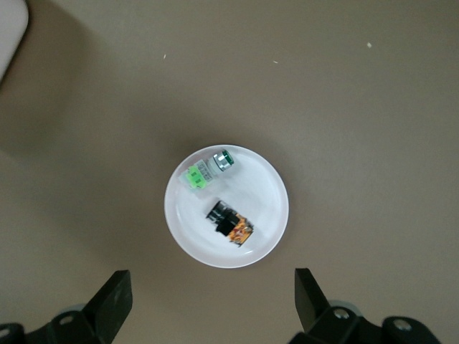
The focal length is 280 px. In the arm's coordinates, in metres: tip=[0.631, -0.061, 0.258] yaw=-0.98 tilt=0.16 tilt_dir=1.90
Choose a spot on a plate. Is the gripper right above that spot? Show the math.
Plate: at (251, 186)
Going straight down, the gripper lands at: (249, 200)
Error right in the image ≈ 0.003 m
Error up in the image ≈ 0.020 m
Image right, in the arm's axes = (cos(yaw), sin(yaw)) = (cos(-0.98), sin(-0.98)) = (0.557, -0.830)
Image up, in the arm's axes = (-sin(yaw), cos(yaw)) = (0.830, 0.557)
Move = error right × image right + error up × image up = 0.003 × (0.557, -0.830) + 0.020 × (0.830, 0.557) = (0.018, 0.009) m
Goal = tip + move = (0.631, -0.061) + (0.018, 0.009) = (0.649, -0.052) m
Distance to move = √(0.018² + 0.009²) = 0.02012 m
Lined up (within 0.02 m)? 0.02012 ≥ 0.02, so no
